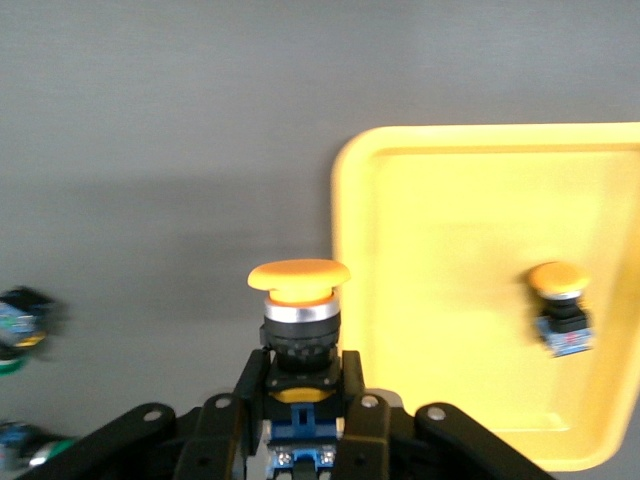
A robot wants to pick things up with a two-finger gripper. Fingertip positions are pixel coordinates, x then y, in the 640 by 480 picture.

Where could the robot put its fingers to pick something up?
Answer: [[523, 311], [589, 294]]

